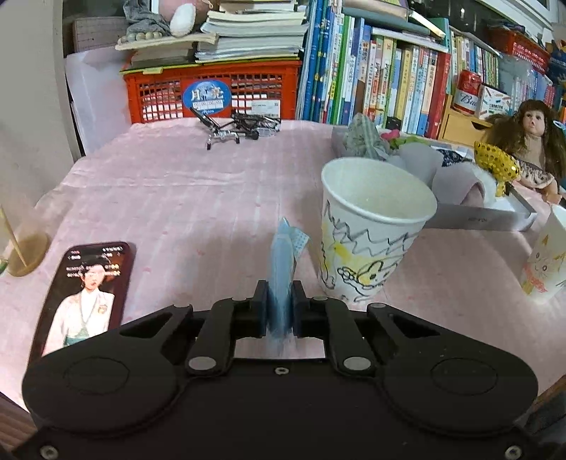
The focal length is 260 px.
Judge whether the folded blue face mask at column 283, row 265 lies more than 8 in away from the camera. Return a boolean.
false
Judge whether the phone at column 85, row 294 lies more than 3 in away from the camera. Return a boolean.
true
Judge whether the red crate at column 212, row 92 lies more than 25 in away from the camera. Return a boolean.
false
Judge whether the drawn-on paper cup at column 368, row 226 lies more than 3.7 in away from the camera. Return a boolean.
true
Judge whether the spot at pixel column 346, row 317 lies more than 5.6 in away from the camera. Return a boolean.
false
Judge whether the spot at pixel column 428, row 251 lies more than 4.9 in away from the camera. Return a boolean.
true
